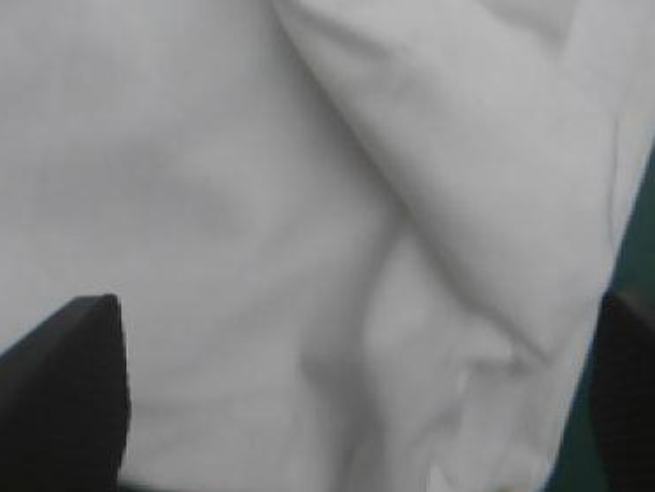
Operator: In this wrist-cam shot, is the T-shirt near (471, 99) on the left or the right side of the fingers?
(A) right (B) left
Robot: A
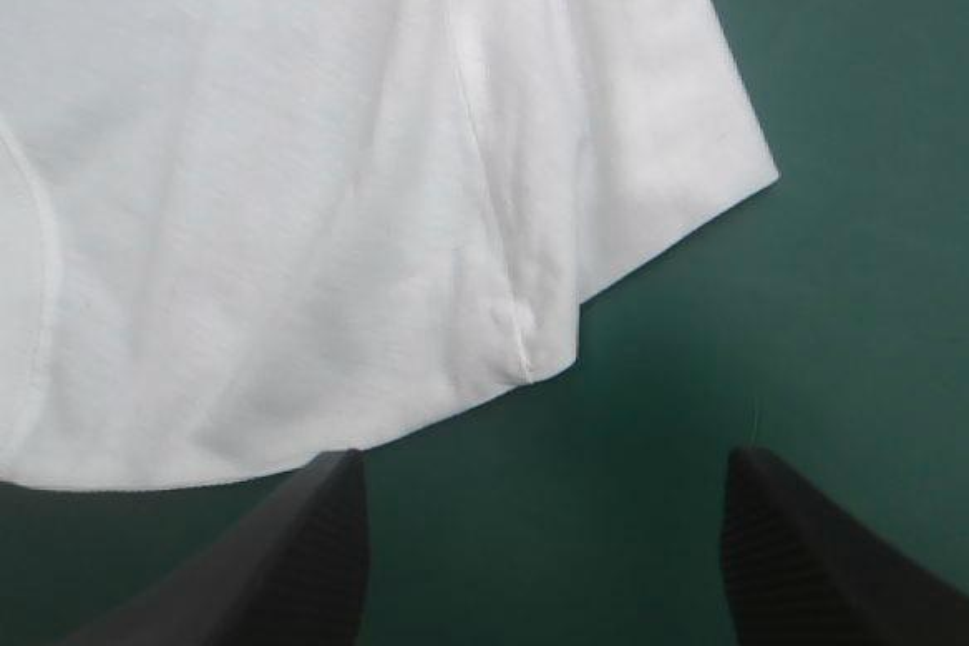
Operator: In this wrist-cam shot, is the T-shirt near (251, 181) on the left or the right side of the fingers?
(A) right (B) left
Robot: B
